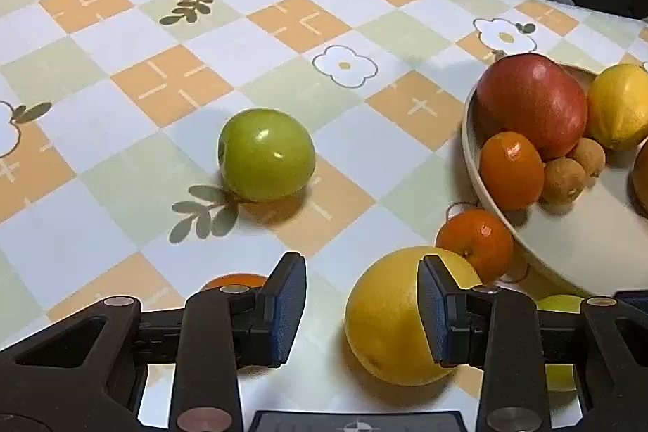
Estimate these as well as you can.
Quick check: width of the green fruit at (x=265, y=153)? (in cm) 4.5cm.
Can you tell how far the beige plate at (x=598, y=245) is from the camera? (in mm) 287mm.
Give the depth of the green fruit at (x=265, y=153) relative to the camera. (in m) 0.236m.
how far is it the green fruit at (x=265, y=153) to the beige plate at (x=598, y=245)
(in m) 0.200m.
